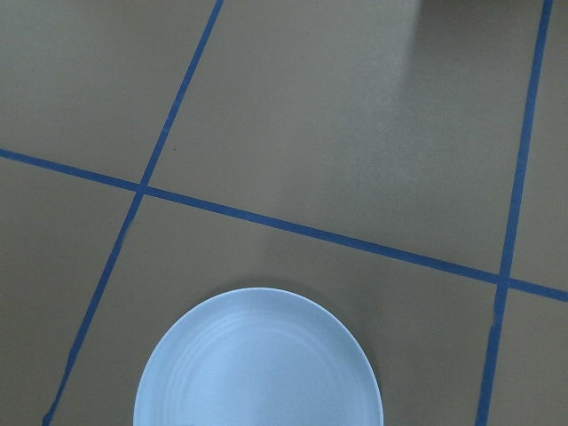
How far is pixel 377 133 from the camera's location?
0.469m

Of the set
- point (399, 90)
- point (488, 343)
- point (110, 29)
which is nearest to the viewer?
point (488, 343)

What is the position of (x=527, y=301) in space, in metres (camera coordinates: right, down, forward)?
(0.238, 0.088, 0.402)

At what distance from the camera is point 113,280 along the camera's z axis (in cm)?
45.2

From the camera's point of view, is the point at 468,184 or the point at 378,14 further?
the point at 378,14

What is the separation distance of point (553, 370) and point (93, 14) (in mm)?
691

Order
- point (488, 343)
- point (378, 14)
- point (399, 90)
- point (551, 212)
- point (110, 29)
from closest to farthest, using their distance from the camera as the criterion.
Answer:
point (488, 343) < point (551, 212) < point (399, 90) < point (378, 14) < point (110, 29)

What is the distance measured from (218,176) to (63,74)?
0.875ft

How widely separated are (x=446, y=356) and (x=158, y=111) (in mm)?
425

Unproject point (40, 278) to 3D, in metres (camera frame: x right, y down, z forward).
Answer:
(-0.275, 0.075, 0.460)

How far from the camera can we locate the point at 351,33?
511mm

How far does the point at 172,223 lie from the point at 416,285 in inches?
10.72

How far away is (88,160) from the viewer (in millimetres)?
499

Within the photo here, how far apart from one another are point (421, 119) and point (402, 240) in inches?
5.68

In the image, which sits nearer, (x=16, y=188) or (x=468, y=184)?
(x=468, y=184)

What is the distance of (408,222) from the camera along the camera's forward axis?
437mm

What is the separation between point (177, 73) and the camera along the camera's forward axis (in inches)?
20.55

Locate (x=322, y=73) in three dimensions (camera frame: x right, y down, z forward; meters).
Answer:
(0.046, -0.169, 0.500)

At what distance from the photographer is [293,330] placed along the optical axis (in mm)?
409

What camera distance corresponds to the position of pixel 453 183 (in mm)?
443

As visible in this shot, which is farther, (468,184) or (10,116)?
(10,116)

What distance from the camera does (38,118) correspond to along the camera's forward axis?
52.5 centimetres

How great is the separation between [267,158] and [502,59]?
0.299 meters
